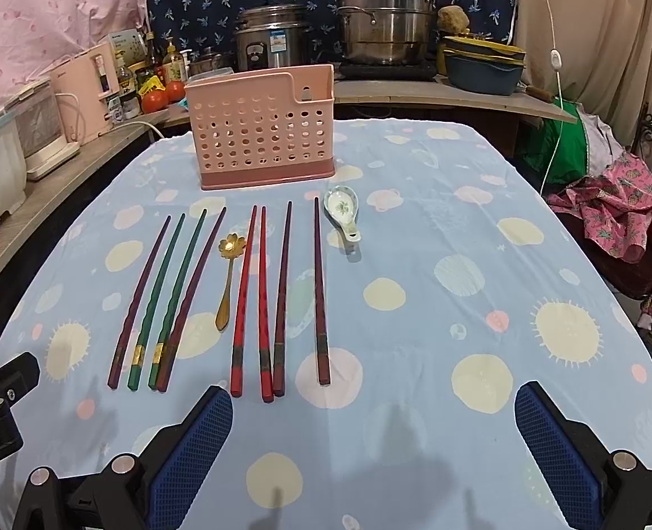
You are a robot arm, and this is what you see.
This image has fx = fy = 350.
[request] How far does pixel column 123, row 300 lie from the point of view of this shot?
[reply] 303 mm
[request] pixel column 395, row 70 further from lens than pixel column 105, row 247
(Y/N)
[reply] Y
[request] So how far away from us is pixel column 271, row 297 in this picture?
[reply] 289 mm
[request] Of pixel column 475, row 427 and pixel column 576, row 78, which lies nearer to the camera?
[reply] Pixel column 475, row 427
[request] what is distance of pixel column 622, row 96 to the camera
[reply] 843 mm
